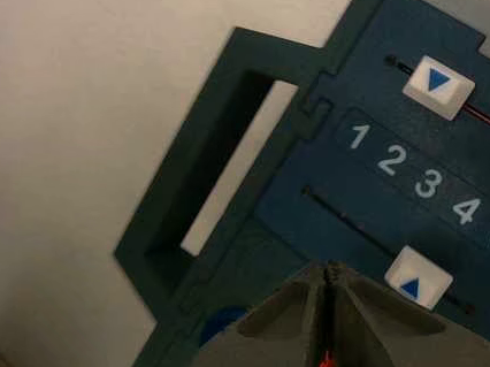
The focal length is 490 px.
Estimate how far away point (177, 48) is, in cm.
30.2
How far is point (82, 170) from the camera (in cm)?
33.9
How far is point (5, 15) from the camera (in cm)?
36.1
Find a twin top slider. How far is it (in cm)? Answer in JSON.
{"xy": [438, 81], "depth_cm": 14.8}
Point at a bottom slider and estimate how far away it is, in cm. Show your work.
Position in the image: (419, 275)
Endpoints: (394, 262), (442, 295)
Apparent size = √((442 − 394)² + (295 − 262)²) = 58 px
Physical size ≈ 1.9 cm
Depth = focal length × physical size ÷ apparent size = 490 × 1.9 ÷ 58 = 16.1 cm
